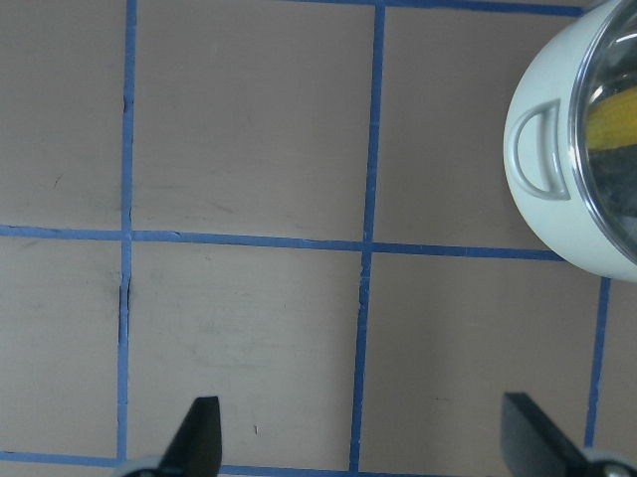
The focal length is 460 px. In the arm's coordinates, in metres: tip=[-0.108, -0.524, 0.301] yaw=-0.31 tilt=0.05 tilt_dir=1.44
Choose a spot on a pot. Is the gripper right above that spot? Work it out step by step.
Pot: at (571, 118)
Where the gripper would land: (336, 280)
Offset right in the image ≈ 0.158 m
Offset up in the image ≈ 0.132 m
Image right, in the arm's axes = (cos(yaw), sin(yaw)) = (cos(-0.31), sin(-0.31)) = (0.952, -0.305)
Image up, in the arm's axes = (-sin(yaw), cos(yaw)) = (0.305, 0.952)
Move = offset right * image right + offset up * image up = 0.158 * (0.952, -0.305) + 0.132 * (0.305, 0.952) = (0.191, 0.077) m
New position = tip + move = (-0.108, -0.524) + (0.191, 0.077) = (0.083, -0.447) m
Distance to move = sqrt(0.191^2 + 0.077^2) = 0.206 m
Lined up (within 0.02 m)? 0.206 >= 0.02, so no
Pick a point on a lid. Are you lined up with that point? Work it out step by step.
Lid: at (604, 94)
Where the gripper would land: (336, 280)
Offset right in the image ≈ 0.220 m
Offset up in the image ≈ 0.164 m
Image right, in the arm's axes = (cos(yaw), sin(yaw)) = (cos(-0.31), sin(-0.31)) = (0.952, -0.305)
Image up, in the arm's axes = (-sin(yaw), cos(yaw)) = (0.305, 0.952)
Move = offset right * image right + offset up * image up = 0.220 * (0.952, -0.305) + 0.164 * (0.305, 0.952) = (0.259, 0.089) m
New position = tip + move = (-0.108, -0.524) + (0.259, 0.089) = (0.151, -0.435) m
Distance to move = sqrt(0.259^2 + 0.089^2) = 0.274 m
Lined up (within 0.02 m)? 0.274 >= 0.02, so no
